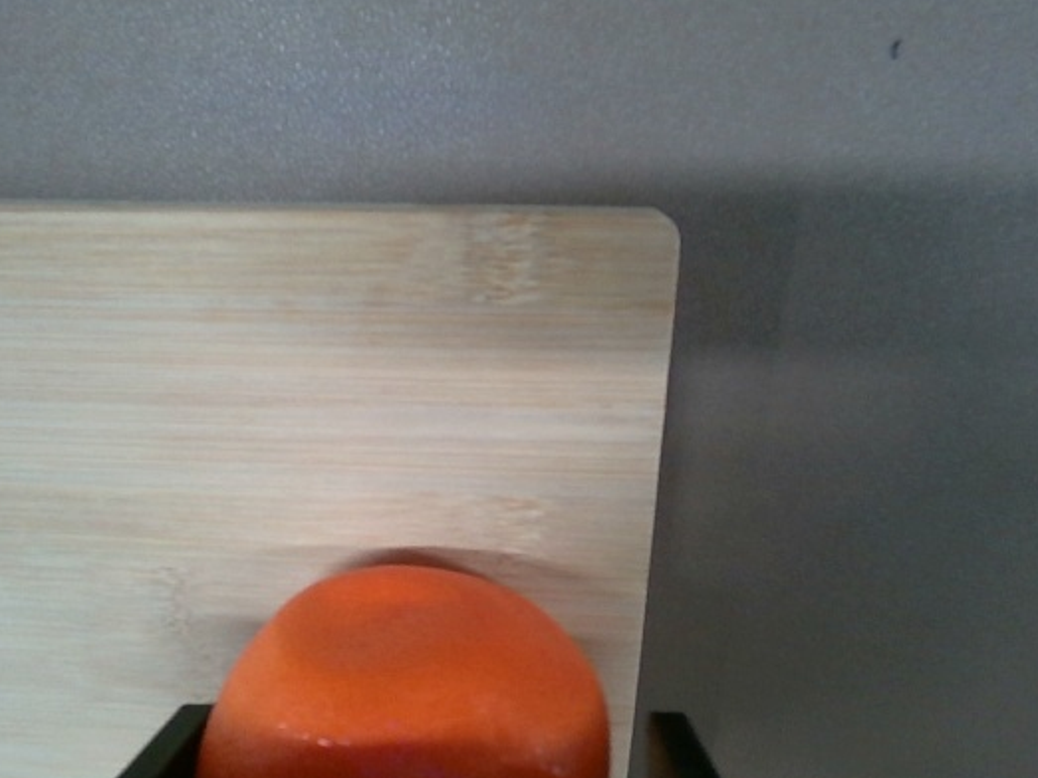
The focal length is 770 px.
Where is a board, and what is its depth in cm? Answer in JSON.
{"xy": [129, 423], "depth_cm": 15.4}
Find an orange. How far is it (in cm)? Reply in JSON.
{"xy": [403, 755], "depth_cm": 11.8}
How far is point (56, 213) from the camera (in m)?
0.140
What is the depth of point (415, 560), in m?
0.161
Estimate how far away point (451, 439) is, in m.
0.151
